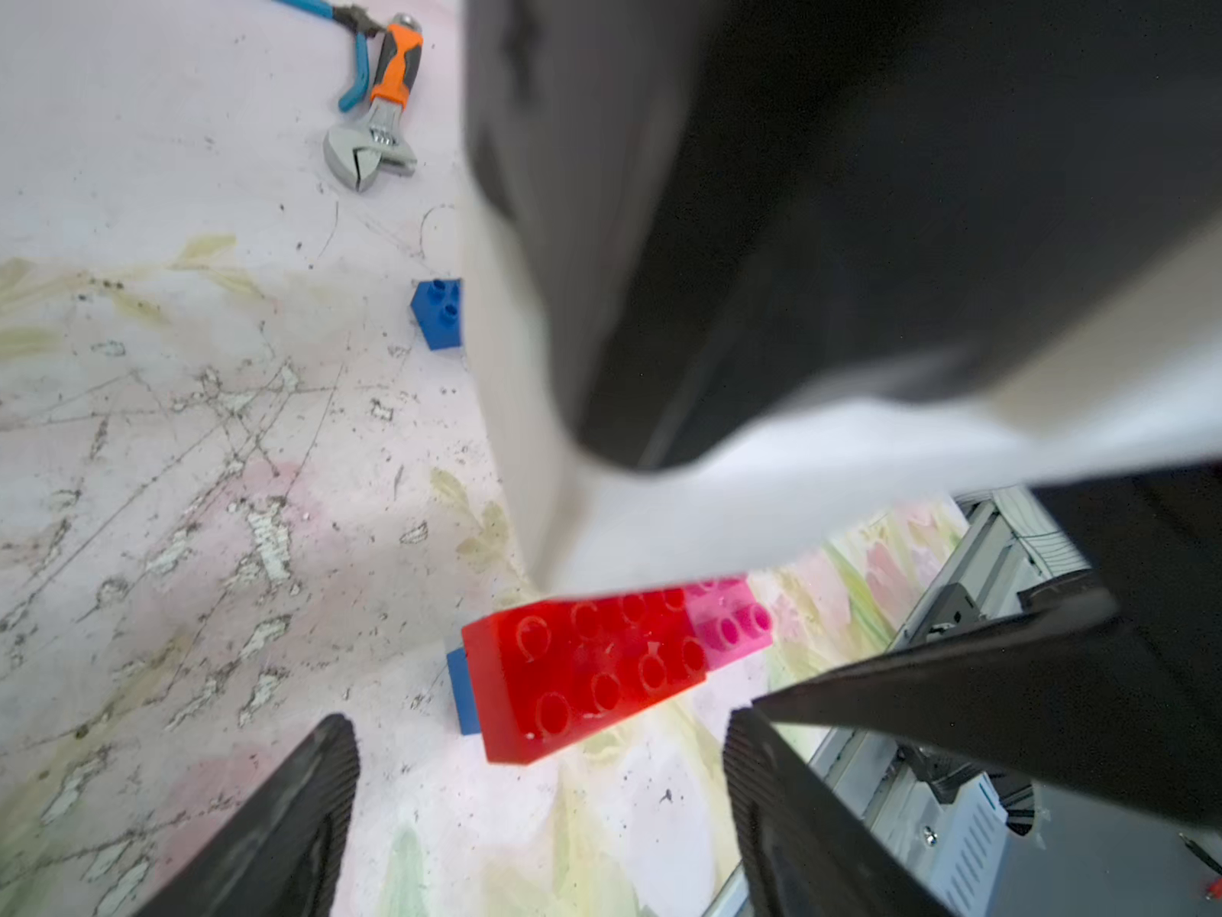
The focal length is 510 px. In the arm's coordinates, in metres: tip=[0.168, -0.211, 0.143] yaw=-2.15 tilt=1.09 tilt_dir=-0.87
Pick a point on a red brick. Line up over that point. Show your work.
Red brick: at (581, 674)
Where the gripper would land: (371, 759)
Offset right in the picture ≈ 0.023 m
Offset up in the picture ≈ 0.014 m
Picture right, in the arm's axes = (cos(yaw), sin(yaw)) = (cos(-2.15), sin(-2.15)) = (-0.547, -0.837)
Picture up, in the arm's axes = (-sin(yaw), cos(yaw)) = (0.837, -0.547)
Move = offset right × picture right + offset up × picture up = 0.023 × (-0.547, -0.837) + 0.014 × (0.837, -0.547) = (-0.001, -0.027) m
Target = tip + move = (0.168, -0.211) + (-0.001, -0.027) = (0.167, -0.238) m
Distance to move = √((-0.001)² + (-0.027)²) = 0.027 m
Lined up before moving (within 0.02 m)? 0.027 ≥ 0.02, so no
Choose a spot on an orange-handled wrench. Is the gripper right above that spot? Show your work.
Orange-handled wrench: at (379, 135)
Where the gripper would land: (371, 759)
Offset right in the picture ≈ -0.054 m
Offset up in the picture ≈ 0.327 m
Picture right, in the arm's axes = (cos(yaw), sin(yaw)) = (cos(-2.15), sin(-2.15)) = (-0.547, -0.837)
Picture up, in the arm's axes = (-sin(yaw), cos(yaw)) = (0.837, -0.547)
Move = offset right × picture right + offset up × picture up = -0.054 × (-0.547, -0.837) + 0.327 × (0.837, -0.547) = (0.303, -0.134) m
Target = tip + move = (0.168, -0.211) + (0.303, -0.134) = (0.471, -0.345) m
Distance to move = √(0.303² + (-0.134)²) = 0.331 m
Lined up (within 0.02 m)? 0.331 ≥ 0.02, so no
